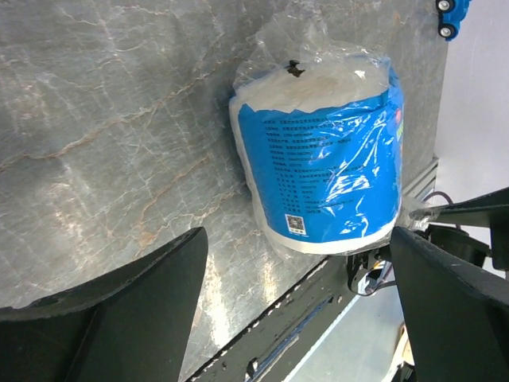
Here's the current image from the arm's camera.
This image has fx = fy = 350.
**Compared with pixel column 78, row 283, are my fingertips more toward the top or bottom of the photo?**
top

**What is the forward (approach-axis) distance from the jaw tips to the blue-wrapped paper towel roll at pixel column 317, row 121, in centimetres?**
6.5

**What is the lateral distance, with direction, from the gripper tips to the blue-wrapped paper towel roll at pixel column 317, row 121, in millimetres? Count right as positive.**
+10

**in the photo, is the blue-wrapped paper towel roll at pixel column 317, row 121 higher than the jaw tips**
yes

